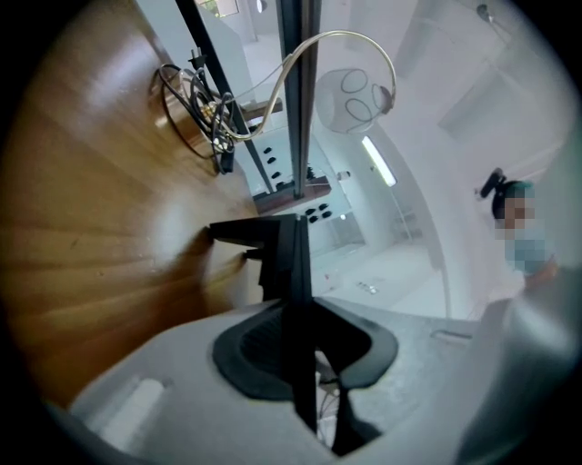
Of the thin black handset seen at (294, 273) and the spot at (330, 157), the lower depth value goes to the thin black handset seen at (294, 273).
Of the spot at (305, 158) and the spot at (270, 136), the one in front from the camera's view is the spot at (305, 158).
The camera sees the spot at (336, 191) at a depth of 3.6 m.
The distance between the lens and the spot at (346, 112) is 0.2 m.
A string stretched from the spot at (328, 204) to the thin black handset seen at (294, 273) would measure 3.7 m.
